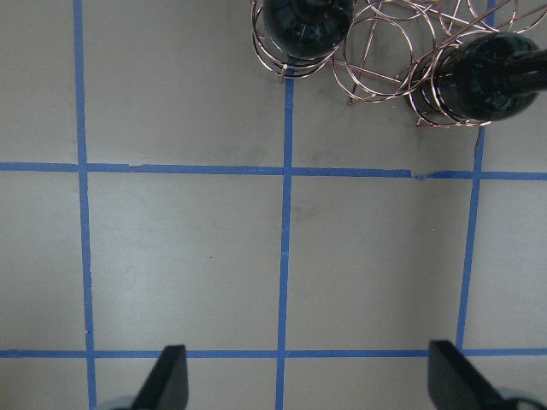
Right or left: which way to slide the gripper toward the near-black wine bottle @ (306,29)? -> Right
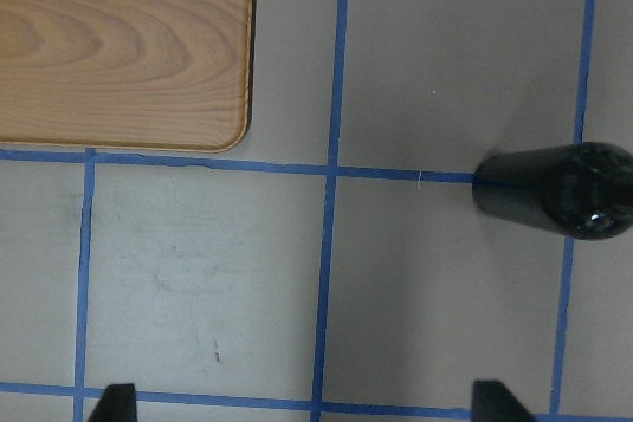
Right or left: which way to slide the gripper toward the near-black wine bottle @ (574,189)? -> Right
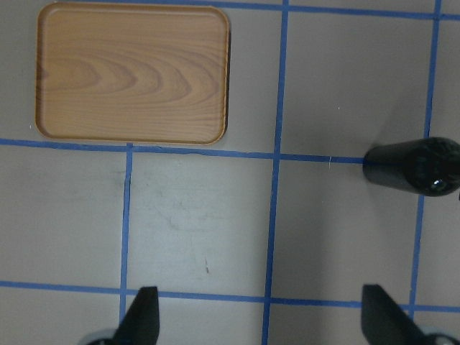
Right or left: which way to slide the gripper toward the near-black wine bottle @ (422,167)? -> Right
